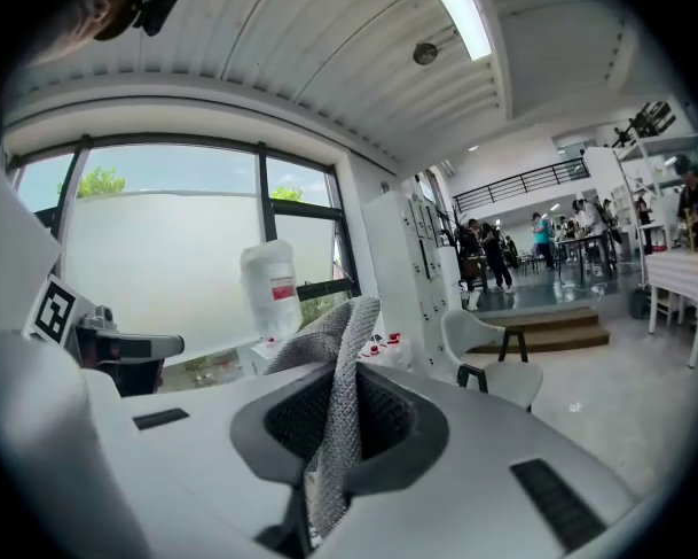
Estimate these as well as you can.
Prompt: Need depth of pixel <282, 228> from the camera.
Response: 1511 millimetres.

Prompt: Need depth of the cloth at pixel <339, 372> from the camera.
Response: 85 millimetres.

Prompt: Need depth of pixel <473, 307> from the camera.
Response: 2279 millimetres.

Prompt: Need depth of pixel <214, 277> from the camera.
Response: 1097 millimetres.

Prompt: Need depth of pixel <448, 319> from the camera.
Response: 895 millimetres.

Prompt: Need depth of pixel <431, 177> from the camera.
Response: 4623 millimetres.

